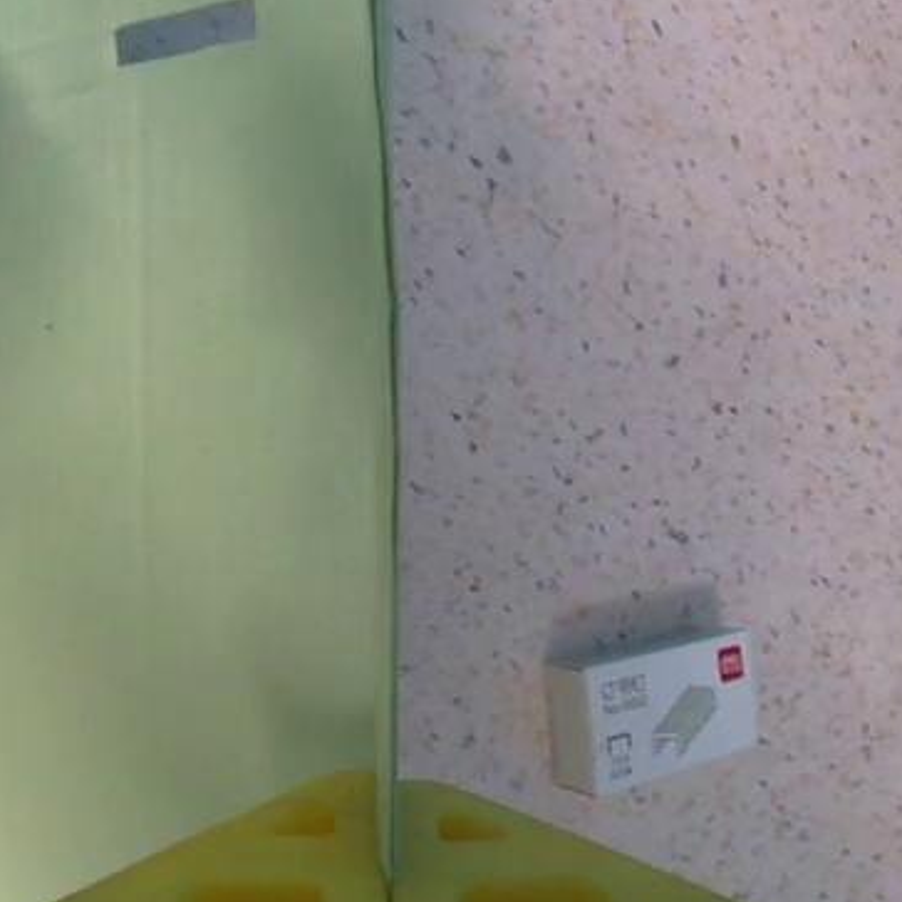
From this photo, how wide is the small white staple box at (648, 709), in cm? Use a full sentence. A gripper closing on the small white staple box at (648, 709) needs an opening of about 3.1 cm.
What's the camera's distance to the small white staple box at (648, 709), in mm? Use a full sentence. From where the picture was taken, the small white staple box at (648, 709) is about 230 mm away.
